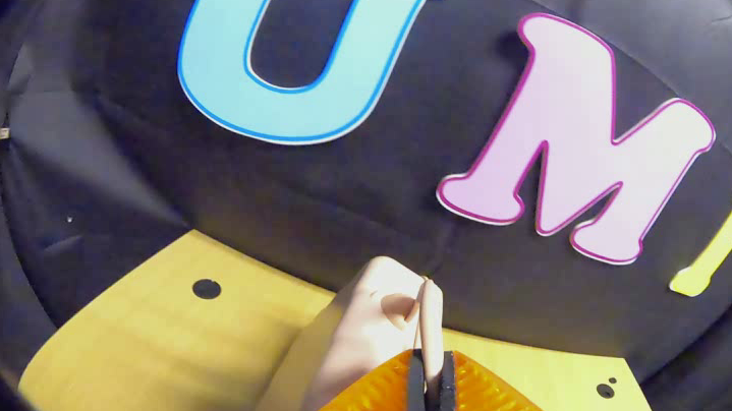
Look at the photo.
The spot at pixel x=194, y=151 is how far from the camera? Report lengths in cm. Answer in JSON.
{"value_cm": 48.5}

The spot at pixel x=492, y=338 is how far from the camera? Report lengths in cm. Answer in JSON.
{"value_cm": 58.6}

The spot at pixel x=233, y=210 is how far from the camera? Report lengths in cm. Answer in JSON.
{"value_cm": 55.1}

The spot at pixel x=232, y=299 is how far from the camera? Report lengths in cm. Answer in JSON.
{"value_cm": 57.0}

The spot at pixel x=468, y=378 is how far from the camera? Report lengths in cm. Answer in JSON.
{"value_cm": 10.5}

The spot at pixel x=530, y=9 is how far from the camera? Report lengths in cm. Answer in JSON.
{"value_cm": 27.4}

